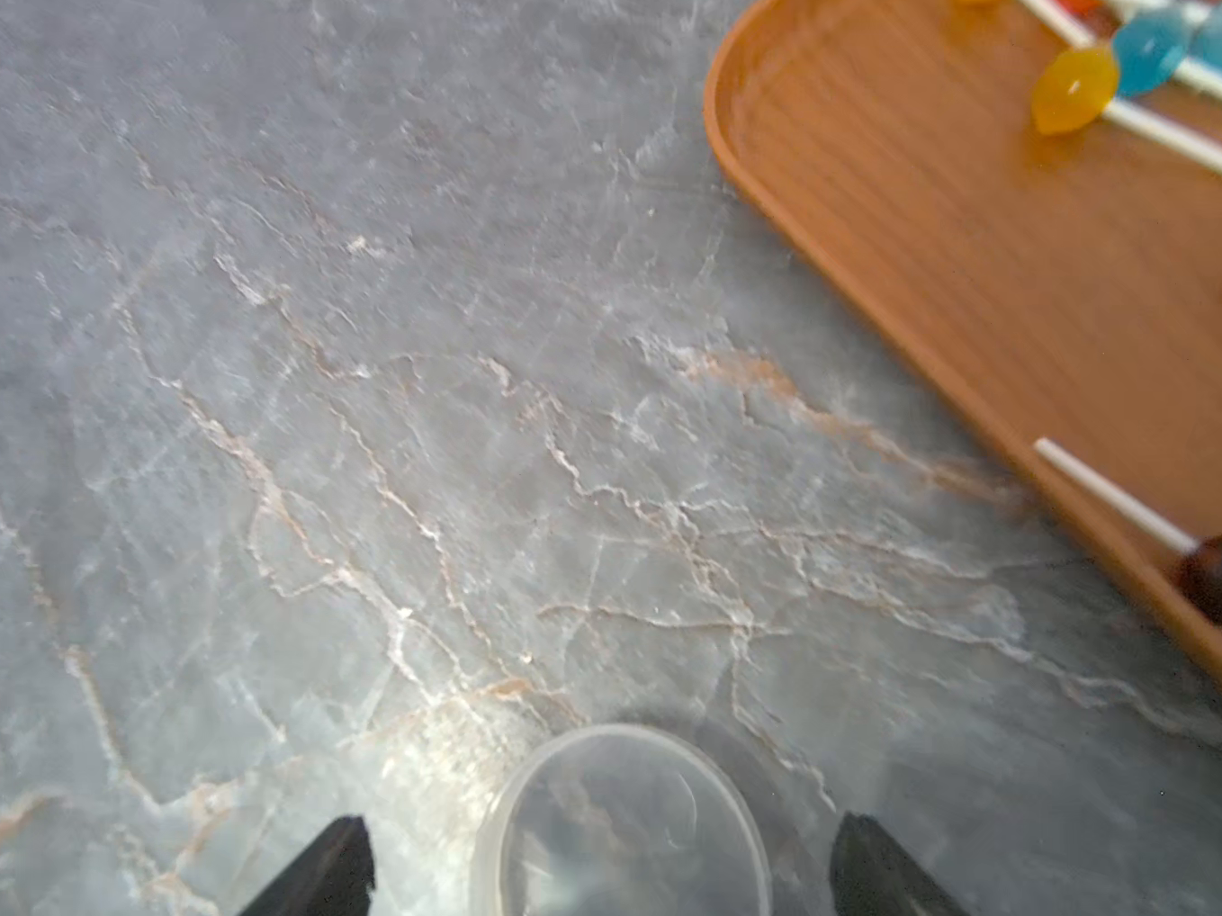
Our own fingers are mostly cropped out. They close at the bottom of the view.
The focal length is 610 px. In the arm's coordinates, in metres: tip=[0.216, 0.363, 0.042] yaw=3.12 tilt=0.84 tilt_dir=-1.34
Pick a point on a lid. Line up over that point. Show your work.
Lid: at (624, 894)
Where the gripper would land: (636, 835)
Offset right in the image ≈ -0.002 m
Offset up in the image ≈ -0.010 m
Image right, in the arm's axes = (cos(yaw), sin(yaw)) = (cos(3.12), sin(3.12)) = (-1.000, 0.022)
Image up, in the arm's axes = (-sin(yaw), cos(yaw)) = (-0.022, -1.000)
Move = offset right × image right + offset up × image up = -0.002 × (-1.000, 0.022) + (-0.010) × (-0.022, -1.000) = (0.002, 0.010) m
Goal = tip + move = (0.216, 0.363) + (0.002, 0.010) = (0.218, 0.373) m
Length of the move = √(0.002² + 0.010²) = 0.010 m
Lined up to begin with (within 0.02 m)? 0.010 < 0.02, so yes
